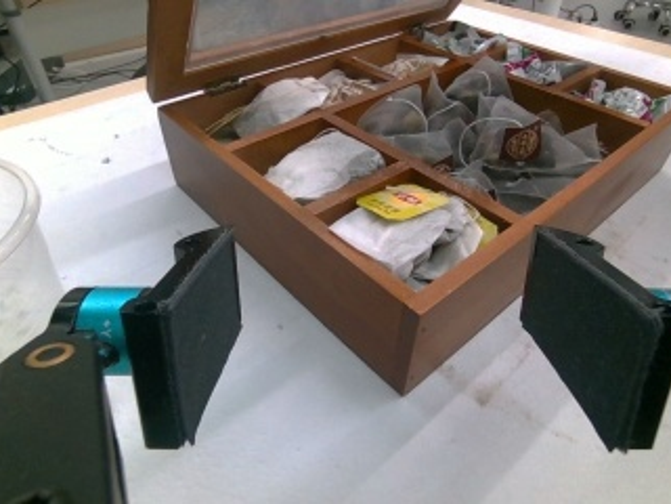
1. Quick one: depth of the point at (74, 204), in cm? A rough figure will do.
27 cm
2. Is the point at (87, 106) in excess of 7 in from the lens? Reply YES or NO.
YES
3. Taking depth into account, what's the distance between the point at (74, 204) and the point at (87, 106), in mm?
146 mm
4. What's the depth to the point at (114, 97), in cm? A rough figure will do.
39 cm
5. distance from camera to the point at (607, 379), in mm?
79 mm
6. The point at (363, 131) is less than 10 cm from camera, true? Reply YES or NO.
NO
